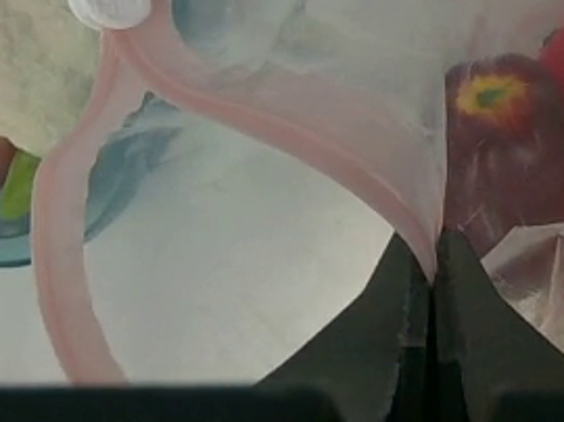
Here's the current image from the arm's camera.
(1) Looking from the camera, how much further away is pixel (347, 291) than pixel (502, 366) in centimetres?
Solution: 33.6
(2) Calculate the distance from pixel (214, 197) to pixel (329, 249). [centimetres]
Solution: 6.9
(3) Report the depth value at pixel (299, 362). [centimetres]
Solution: 9.0
